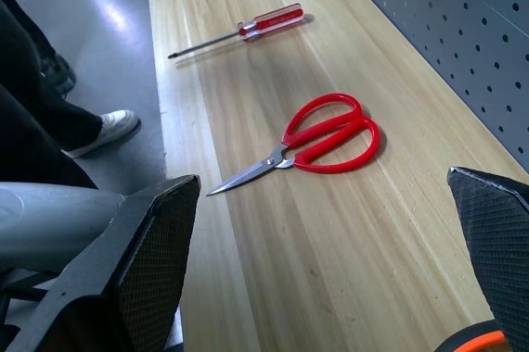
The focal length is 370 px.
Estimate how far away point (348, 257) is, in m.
0.272
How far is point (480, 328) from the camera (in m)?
0.220
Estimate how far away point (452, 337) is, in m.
0.222
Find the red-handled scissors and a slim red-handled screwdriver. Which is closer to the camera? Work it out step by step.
Red-handled scissors: at (349, 123), depth ≈ 34.2 cm
Slim red-handled screwdriver: at (288, 16), depth ≈ 46.0 cm
Depths: 34.2 < 46.0
Closer: red-handled scissors
